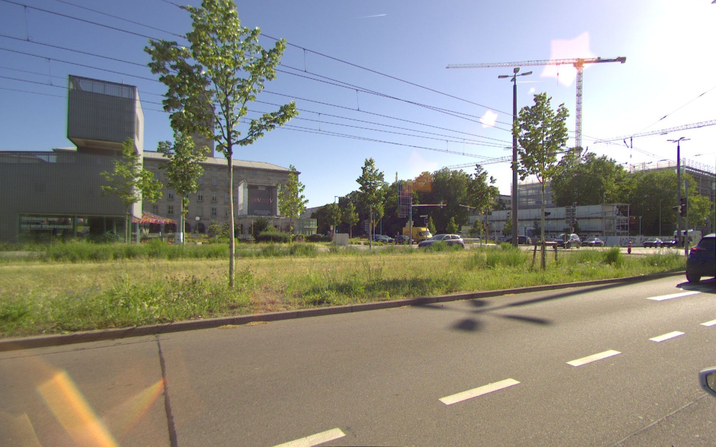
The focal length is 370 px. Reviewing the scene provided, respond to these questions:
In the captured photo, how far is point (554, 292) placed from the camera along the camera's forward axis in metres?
8.65

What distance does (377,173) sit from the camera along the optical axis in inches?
851

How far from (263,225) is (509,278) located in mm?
47293

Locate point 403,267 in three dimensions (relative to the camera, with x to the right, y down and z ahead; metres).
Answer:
(1.41, 1.29, 12.02)

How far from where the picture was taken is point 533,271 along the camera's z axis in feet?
35.5

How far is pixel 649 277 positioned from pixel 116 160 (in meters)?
32.3

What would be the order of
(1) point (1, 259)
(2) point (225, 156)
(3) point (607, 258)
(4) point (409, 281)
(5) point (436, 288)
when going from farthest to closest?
1. (3) point (607, 258)
2. (1) point (1, 259)
3. (4) point (409, 281)
4. (5) point (436, 288)
5. (2) point (225, 156)

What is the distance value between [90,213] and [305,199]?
17538 mm

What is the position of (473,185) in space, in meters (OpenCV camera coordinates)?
(8.37, -2.92, 27.39)

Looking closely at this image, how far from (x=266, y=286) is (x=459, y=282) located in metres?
4.49

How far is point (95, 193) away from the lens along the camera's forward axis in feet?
99.7

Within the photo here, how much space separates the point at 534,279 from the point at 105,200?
33.5 metres

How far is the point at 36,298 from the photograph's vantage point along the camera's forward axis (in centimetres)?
602

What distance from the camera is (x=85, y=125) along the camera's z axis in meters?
30.1

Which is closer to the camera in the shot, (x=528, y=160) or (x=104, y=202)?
(x=528, y=160)

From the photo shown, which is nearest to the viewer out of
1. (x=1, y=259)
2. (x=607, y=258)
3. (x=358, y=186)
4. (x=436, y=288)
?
(x=436, y=288)

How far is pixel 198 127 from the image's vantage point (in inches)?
266

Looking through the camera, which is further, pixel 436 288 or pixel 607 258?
pixel 607 258

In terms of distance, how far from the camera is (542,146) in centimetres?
1282

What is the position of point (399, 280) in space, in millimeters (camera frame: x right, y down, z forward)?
(999, 1324, 9336)

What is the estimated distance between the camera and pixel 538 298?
25.7 ft

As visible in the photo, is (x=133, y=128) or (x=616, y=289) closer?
(x=616, y=289)

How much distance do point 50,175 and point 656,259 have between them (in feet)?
130
